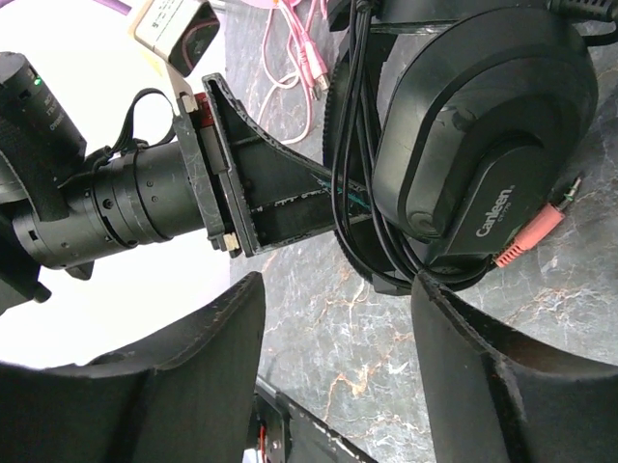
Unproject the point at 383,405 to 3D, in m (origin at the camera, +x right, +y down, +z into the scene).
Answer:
(0.052, 0.121, 0.286)

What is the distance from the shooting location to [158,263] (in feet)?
2.677

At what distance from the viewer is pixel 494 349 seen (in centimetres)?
7.7

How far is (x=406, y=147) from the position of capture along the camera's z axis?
130mm

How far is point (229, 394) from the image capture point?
0.101m

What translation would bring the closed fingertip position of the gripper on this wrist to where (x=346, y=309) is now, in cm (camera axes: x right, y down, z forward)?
(2.0, 4.6, 19.0)

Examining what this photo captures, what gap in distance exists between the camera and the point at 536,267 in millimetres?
171

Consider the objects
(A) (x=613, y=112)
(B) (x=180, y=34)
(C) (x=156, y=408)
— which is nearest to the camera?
(C) (x=156, y=408)

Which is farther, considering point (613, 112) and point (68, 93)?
point (68, 93)

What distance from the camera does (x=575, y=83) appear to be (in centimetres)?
11.4

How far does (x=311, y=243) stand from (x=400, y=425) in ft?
0.637

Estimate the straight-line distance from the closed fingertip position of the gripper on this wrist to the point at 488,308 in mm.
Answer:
93

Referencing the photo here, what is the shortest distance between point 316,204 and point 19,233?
0.169 meters

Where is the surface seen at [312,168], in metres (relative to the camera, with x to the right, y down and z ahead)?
(0.002, -0.036, 0.237)

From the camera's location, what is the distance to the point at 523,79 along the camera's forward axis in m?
0.111

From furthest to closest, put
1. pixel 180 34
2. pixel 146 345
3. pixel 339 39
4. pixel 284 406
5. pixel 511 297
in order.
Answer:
pixel 284 406
pixel 339 39
pixel 180 34
pixel 511 297
pixel 146 345

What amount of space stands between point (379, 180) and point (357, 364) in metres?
0.212

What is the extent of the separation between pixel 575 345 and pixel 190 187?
0.670 ft

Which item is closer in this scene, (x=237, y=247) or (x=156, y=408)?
(x=156, y=408)

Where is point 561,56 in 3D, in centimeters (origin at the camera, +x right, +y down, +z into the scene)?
(7.0, -4.9, 11.0)

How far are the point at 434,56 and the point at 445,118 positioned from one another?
18 mm

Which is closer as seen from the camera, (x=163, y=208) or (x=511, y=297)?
(x=511, y=297)

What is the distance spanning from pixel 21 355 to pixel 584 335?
0.831 metres

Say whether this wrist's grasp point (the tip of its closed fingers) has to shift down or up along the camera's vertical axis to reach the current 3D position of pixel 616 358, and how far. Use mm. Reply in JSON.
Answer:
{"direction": "down", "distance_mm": 28}

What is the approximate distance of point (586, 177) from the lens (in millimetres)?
150

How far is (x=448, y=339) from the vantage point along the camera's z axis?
0.095 metres

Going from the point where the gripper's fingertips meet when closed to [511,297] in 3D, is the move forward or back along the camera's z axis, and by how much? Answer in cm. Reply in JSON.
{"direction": "forward", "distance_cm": 3.4}
